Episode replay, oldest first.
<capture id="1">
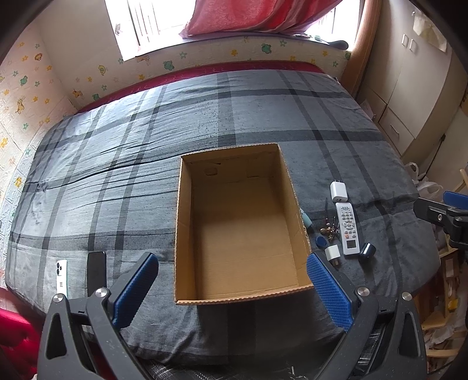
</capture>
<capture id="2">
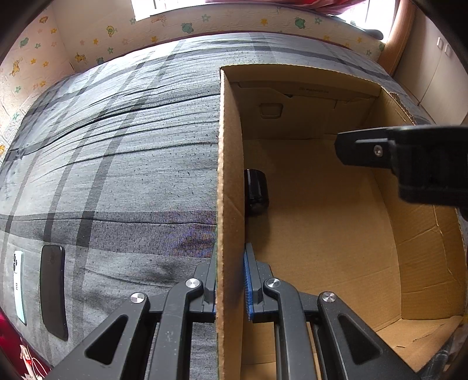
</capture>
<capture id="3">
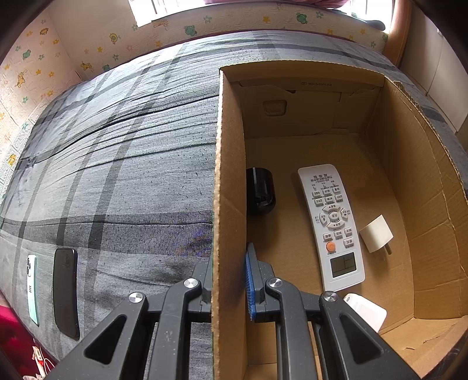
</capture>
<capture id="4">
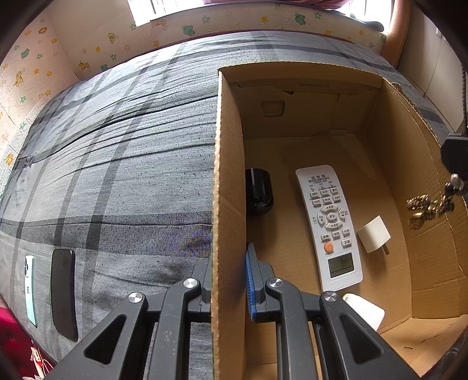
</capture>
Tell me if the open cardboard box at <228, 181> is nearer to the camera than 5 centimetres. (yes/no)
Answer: no
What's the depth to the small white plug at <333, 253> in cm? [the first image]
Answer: 33.5
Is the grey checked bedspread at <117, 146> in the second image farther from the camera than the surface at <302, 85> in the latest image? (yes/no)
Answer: yes
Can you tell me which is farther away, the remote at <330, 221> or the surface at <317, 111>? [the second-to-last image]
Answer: surface at <317, 111>
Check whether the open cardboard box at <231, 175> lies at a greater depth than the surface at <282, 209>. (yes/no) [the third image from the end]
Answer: no
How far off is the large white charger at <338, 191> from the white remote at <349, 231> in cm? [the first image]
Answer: 10.7
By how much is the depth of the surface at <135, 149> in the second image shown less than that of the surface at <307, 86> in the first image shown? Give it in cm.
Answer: 44.1
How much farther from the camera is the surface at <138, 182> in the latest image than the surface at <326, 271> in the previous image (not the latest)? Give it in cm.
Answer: 9.7
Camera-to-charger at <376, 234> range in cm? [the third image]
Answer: 13.5
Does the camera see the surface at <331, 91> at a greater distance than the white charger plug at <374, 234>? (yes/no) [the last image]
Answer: yes
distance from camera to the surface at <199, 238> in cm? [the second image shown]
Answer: 18.6
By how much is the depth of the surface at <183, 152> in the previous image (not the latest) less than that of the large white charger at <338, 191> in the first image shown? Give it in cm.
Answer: 15.1
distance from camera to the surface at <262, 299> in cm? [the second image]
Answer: 7.4
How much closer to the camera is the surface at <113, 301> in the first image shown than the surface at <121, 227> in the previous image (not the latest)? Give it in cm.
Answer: 14.4
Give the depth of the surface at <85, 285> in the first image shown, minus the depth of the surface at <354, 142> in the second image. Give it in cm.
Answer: 26.4
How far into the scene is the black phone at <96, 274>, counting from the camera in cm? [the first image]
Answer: 35.9
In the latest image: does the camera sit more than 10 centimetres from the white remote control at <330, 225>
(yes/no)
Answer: yes
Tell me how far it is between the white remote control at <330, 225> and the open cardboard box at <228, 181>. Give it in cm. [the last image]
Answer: 11.8
